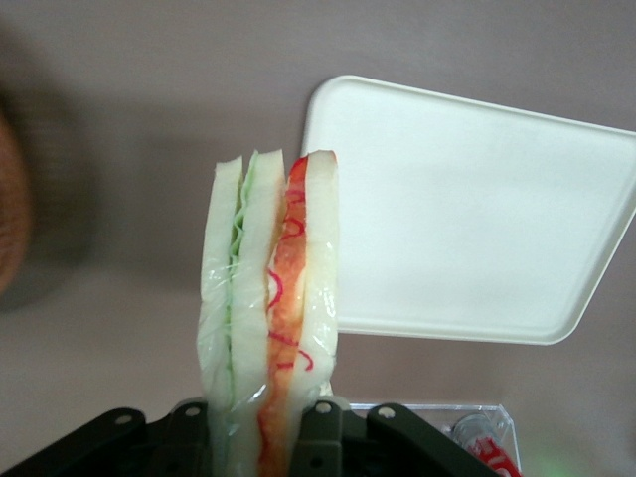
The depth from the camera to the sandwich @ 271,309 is 0.130 m.
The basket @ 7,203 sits 0.299 m from the camera.
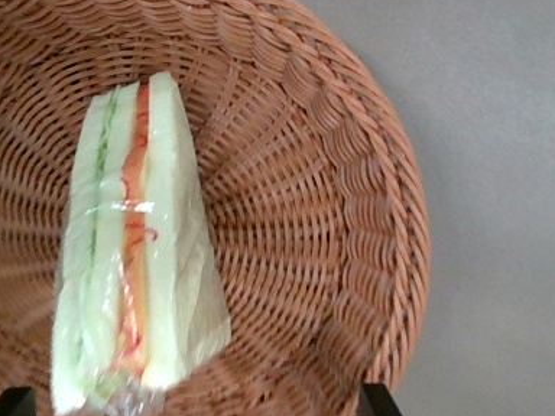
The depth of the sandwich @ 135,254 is 0.225 m.
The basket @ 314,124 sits 0.291 m from the camera.
